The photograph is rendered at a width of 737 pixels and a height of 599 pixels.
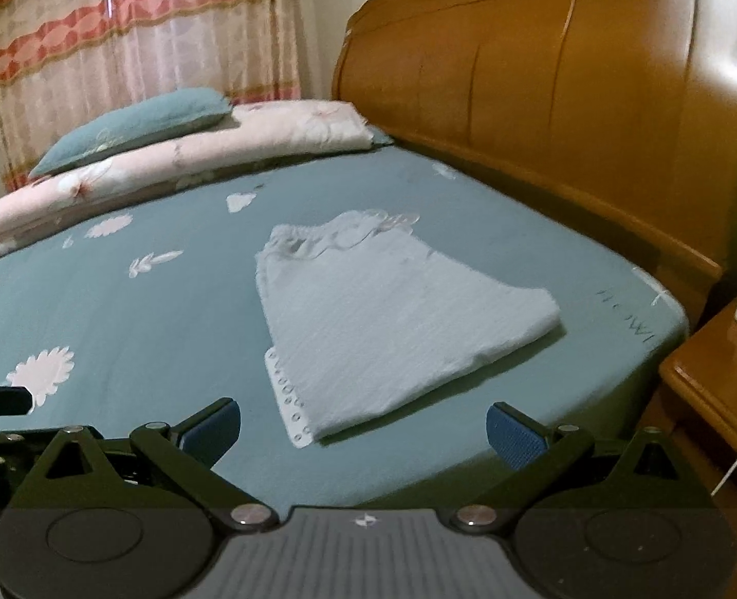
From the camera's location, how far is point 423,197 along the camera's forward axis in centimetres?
73.3

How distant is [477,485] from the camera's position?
26.1 centimetres

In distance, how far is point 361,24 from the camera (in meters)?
1.34

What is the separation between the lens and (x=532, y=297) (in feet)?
1.17

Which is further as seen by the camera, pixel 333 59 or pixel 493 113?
pixel 333 59

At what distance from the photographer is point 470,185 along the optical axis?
0.78 meters

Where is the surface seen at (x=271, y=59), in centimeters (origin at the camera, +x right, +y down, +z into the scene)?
(-63.2, -158.2, 209.2)

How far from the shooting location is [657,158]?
0.39 metres

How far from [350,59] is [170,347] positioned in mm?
1549

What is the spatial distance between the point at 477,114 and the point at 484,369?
0.66 m

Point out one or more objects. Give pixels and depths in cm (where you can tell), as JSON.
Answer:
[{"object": "wooden nightstand", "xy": [728, 388]}, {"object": "teal pillow", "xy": [137, 126], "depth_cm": 91.8}, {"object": "pale blue garment", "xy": [384, 322], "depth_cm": 36.4}, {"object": "pink folded quilt", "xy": [183, 162], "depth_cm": 94.8}, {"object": "teal flowered bed sheet", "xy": [137, 322], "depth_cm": 45.1}, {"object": "wooden headboard", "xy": [558, 90], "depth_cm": 53.7}]

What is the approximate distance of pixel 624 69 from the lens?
40.2cm

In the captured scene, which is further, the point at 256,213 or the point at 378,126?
the point at 378,126

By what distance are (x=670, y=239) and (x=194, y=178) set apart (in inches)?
45.01

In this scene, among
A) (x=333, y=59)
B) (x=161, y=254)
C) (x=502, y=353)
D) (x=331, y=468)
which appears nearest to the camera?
(x=331, y=468)

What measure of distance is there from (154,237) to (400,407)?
658 millimetres

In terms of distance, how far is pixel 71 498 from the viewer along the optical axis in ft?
0.15

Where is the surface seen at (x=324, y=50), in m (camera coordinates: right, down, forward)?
(-0.300, -1.714, 2.206)
